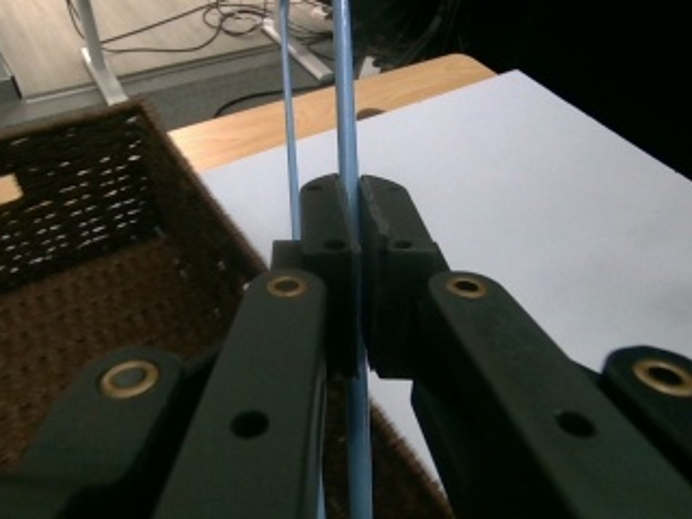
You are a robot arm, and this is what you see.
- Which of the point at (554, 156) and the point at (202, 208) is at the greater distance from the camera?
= point at (554, 156)
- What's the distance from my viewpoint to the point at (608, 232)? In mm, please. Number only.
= 483
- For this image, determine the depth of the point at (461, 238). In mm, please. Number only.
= 444
